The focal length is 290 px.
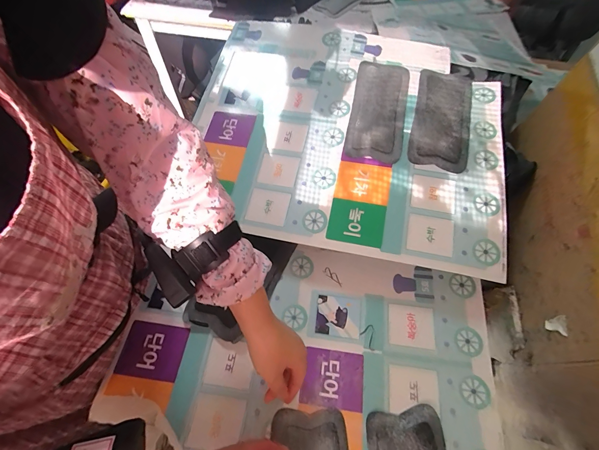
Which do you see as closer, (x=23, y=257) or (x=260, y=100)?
(x=23, y=257)

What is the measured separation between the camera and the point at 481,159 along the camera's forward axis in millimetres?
487

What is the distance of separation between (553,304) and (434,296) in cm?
14.2

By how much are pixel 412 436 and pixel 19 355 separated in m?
0.410

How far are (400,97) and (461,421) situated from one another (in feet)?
1.712

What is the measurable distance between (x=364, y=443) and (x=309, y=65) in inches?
25.10

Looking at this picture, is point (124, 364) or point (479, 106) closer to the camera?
point (124, 364)

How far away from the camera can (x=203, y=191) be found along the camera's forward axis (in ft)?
0.927

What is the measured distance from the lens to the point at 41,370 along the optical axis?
277 millimetres

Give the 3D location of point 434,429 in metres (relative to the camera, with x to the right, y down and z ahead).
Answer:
(0.171, 0.258, 0.368)

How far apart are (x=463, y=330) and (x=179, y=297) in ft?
1.308

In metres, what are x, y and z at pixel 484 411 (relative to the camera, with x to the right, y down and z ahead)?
(0.243, 0.246, 0.383)

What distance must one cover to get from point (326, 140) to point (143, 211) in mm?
349

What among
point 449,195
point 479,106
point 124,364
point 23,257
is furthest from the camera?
point 479,106

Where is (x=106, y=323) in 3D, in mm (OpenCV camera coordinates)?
(-214, 109, 323)

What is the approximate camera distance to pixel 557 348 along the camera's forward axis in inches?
13.24

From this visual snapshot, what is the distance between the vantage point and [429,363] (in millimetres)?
416

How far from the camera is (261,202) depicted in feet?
1.622

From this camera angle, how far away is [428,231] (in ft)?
1.456

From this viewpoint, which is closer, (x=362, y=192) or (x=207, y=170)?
(x=207, y=170)

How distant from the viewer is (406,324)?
44.3 cm

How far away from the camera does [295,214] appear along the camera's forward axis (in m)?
0.476

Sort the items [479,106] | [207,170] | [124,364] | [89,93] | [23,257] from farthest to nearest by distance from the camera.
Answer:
[479,106] → [124,364] → [207,170] → [89,93] → [23,257]
